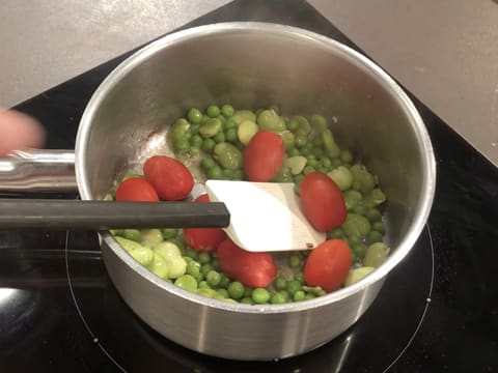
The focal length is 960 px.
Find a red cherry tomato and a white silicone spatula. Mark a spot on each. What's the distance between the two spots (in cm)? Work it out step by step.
Red cherry tomato: pixel (246, 265), depth ≈ 52.9 cm
White silicone spatula: pixel (265, 216), depth ≈ 54.5 cm
Gap across the image ≈ 2.9 cm
Depth gap = 54.5 − 52.9 = 1.6 cm
Straight-line distance = √(gap across the image² + depth gap²) = √(2.9² + 1.6²) = 3.3 cm
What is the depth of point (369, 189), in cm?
59.0
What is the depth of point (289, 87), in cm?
60.5
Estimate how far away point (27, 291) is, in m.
0.524
